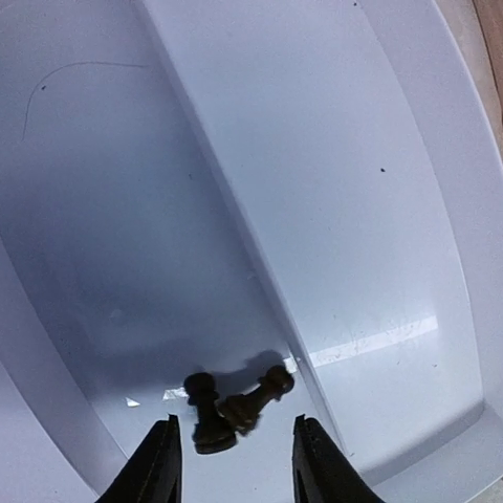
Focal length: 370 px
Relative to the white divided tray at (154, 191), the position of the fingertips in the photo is lower.
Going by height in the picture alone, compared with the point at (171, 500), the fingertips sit higher.
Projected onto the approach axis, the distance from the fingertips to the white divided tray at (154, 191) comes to 5.4 cm.
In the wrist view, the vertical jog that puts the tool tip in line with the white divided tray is 5.2 cm up.
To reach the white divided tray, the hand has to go left.
